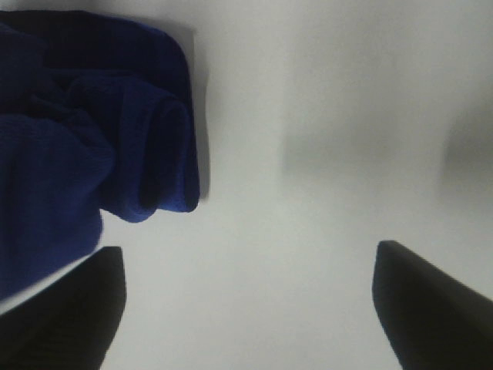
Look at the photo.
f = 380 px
- planar TCP move to the towel at (85, 121): 7.3 centimeters to the left, 3.0 centimeters up
- end effector to the towel at (85, 121) axial: 7.5 centimeters
